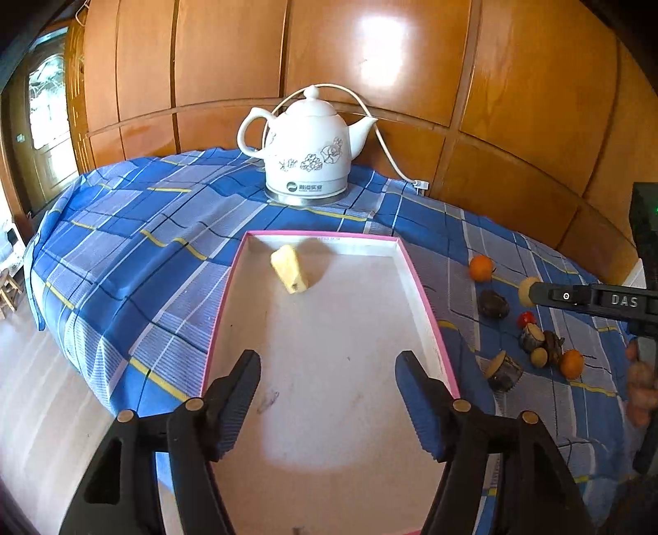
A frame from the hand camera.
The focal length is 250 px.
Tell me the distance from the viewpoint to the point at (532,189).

Approximately 0.399 metres.

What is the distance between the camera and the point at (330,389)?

Approximately 0.191 metres.

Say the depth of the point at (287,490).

Approximately 0.132 metres.

